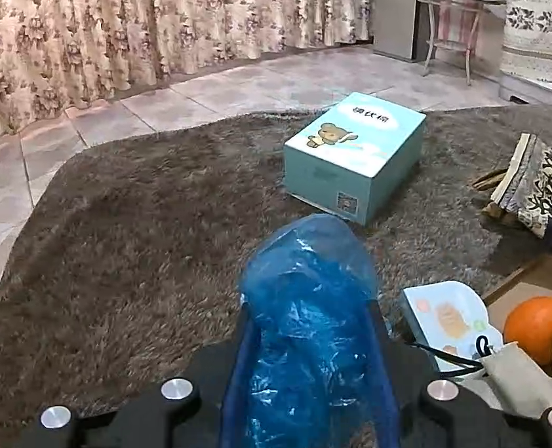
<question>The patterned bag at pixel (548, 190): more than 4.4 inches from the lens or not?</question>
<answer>yep</answer>
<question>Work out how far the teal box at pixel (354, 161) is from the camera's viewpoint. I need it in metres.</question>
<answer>about 0.266 metres</answer>
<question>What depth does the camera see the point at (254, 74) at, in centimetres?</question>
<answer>about 226.8 centimetres</answer>
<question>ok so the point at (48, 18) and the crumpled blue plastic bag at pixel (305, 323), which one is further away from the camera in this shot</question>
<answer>the point at (48, 18)</answer>
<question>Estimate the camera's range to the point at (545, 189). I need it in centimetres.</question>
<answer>about 23.7 centimetres</answer>
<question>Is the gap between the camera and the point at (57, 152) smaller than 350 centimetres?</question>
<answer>yep</answer>
